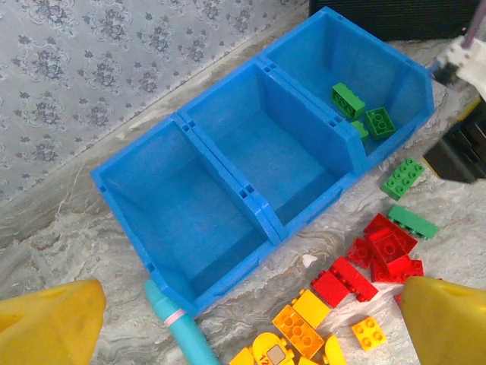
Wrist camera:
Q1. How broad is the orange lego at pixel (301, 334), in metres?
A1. 0.033

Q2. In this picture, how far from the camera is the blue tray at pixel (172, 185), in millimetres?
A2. 515

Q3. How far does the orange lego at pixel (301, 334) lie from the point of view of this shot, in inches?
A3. 15.1

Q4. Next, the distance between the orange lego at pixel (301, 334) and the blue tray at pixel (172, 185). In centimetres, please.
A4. 30.5

